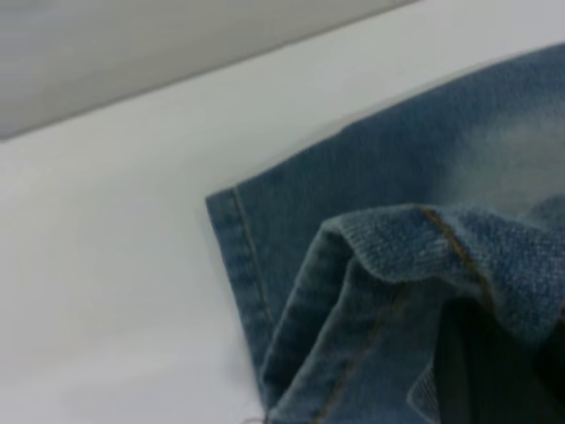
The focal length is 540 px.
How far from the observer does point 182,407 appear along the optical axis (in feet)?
0.90

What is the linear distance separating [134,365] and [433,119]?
0.696ft

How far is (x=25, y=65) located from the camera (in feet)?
1.16

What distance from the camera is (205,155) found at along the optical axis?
31.9cm

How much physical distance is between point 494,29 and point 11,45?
0.30 meters

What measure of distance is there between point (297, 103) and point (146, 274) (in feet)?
0.44

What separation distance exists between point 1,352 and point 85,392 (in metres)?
0.05

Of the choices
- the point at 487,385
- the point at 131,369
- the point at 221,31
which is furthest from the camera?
the point at 221,31

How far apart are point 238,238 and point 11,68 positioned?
7.64 inches

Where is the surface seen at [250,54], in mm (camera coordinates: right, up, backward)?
(-24, 105, -348)

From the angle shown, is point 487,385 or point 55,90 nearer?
point 487,385

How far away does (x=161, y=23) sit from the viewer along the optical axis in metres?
0.36

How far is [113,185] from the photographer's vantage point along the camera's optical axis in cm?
31.6

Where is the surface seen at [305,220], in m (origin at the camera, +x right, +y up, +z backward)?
(0.009, -0.001, -0.296)

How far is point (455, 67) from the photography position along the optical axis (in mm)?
331

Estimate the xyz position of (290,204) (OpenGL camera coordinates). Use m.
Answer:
(0.001, 0.008, -0.299)

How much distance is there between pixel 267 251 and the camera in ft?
0.96

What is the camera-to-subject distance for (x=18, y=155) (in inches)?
12.80

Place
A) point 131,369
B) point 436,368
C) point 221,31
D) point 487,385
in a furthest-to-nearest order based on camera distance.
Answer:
point 221,31 > point 131,369 > point 436,368 > point 487,385

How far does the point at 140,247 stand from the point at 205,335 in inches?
2.44

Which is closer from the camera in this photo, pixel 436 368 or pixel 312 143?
pixel 436 368

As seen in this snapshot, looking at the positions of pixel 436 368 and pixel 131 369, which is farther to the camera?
pixel 131 369

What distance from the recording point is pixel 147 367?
0.28 m
